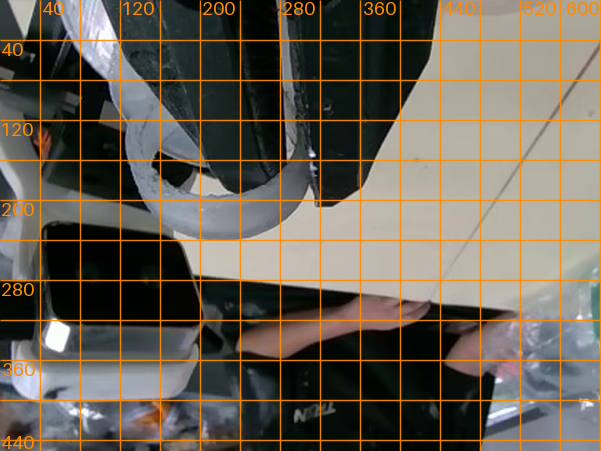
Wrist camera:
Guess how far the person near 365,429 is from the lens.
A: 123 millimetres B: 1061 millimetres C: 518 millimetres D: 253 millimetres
B
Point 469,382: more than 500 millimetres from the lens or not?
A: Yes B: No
A
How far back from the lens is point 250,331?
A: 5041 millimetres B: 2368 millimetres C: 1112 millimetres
C
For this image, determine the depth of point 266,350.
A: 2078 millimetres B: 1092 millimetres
B
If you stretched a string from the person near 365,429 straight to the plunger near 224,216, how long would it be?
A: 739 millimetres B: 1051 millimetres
B
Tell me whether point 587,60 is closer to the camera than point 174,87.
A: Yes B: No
B
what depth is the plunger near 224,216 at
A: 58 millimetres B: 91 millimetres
B
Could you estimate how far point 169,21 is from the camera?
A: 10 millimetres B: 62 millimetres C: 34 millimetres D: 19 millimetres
B
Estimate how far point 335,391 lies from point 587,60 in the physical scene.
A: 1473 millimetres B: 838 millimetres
B
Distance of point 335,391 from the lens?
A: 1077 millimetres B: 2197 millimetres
A
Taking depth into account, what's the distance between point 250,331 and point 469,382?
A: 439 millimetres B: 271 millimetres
A
